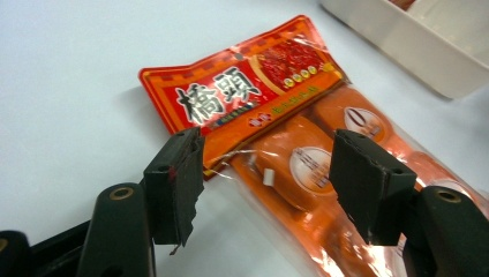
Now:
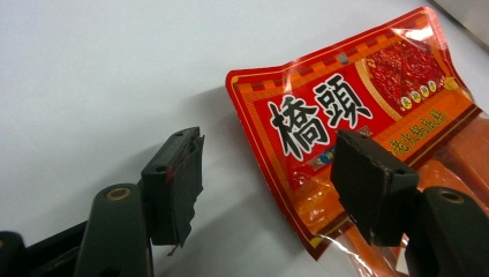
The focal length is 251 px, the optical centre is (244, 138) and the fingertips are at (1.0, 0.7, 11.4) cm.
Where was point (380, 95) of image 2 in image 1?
[267, 78]
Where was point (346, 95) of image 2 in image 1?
[240, 80]
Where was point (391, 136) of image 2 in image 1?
[274, 105]
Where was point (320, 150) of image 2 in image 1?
[216, 117]
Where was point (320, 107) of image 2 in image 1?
[218, 90]
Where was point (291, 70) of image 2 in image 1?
[196, 67]
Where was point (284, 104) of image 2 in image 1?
[190, 89]
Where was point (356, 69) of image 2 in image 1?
[249, 62]
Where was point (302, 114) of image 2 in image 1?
[204, 95]
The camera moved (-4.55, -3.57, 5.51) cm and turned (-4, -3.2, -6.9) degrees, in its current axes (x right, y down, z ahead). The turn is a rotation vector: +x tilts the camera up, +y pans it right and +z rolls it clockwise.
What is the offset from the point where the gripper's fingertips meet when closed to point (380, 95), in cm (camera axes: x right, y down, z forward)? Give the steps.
Same point in image 1: (267, 78)
Lens distortion: small
Corrected for the turn = (267, 78) rotated by (4, 3.2, 6.9) degrees = (290, 63)
Disparity in x = 290 - 380 = -90 px
Pixels from centre = 290 - 244 = 46 px
Depth = (focal length × move right - pixels from centre × move ahead) / disparity = (251 × (-4.55) - 46 × 5.51) / (-90) = (-1142.05 - 253.46) / (-90) = -1395.51 / (-90) = 15.5 cm
Right of the camera = (x - centre x) × depth / focal length = (380 - 244) × 15.5 / 251 = 8.4 cm
Down from the camera = (y - centre y) × depth / focal length = (95 - 138) × 15.5 / 251 = -2.7 cm
Offset = (right, down, depth) - fingertips = (8.4, -2.7, 15.5) - (1.0, 0.7, 11.4) = (7.4, -3.4, 4.1) cm
Between the fingers? no
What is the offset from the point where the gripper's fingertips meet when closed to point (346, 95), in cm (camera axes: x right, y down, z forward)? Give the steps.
Same point in image 1: (240, 80)
Lens distortion: small
Corrected for the turn = (240, 80) rotated by (4, 3.2, 6.9) degrees = (262, 62)
Disparity in x = 262 - 346 = -84 px
Pixels from centre = 262 - 244 = 18 px
Depth = (focal length × move right - pixels from centre × move ahead) / disparity = (251 × (-4.55) - 18 × 5.51) / (-84) = (-1142.05 - 99.18) / (-84) = -1241.23 / (-84) = 14.8 cm
Right of the camera = (x - centre x) × depth / focal length = (346 - 244) × 14.8 / 251 = 6.0 cm
Down from the camera = (y - centre y) × depth / focal length = (95 - 138) × 14.8 / 251 = -2.5 cm
Offset = (right, down, depth) - fingertips = (6.0, -2.5, 14.8) - (1.0, 0.7, 11.4) = (5.0, -3.2, 3.4) cm
Between the fingers? no
